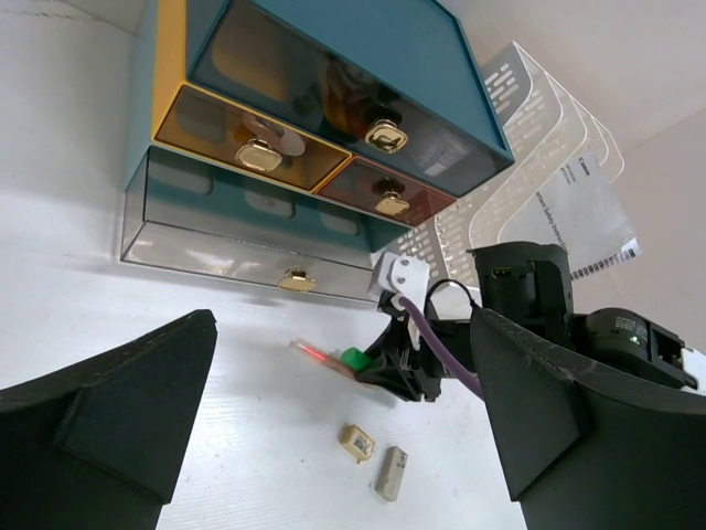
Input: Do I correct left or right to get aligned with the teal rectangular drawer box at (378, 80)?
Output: Right.
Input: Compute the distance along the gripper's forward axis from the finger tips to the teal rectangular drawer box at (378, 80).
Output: Roughly 249mm.
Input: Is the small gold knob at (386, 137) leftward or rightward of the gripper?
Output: Right.
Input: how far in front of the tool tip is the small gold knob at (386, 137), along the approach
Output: Roughly 246mm.
